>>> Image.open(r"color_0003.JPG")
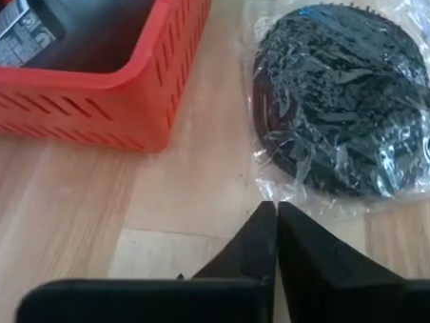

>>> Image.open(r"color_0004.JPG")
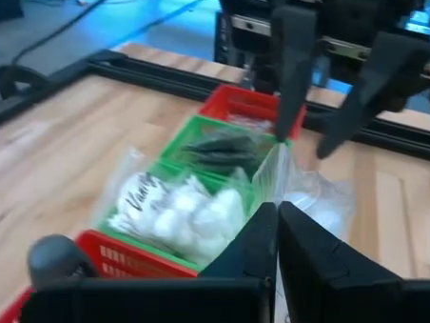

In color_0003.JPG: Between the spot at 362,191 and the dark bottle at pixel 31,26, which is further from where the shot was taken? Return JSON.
{"result": "dark bottle at pixel 31,26"}
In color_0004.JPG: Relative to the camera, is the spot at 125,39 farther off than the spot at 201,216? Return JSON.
{"result": true}
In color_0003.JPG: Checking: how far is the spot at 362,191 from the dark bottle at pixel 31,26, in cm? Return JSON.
{"result_cm": 14.3}
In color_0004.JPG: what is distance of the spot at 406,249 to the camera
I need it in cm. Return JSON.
{"result_cm": 36.0}
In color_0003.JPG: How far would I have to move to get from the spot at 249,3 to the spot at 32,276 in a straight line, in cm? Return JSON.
{"result_cm": 14.8}
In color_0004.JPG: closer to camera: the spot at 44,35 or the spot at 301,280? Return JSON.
{"result": "spot at 301,280"}
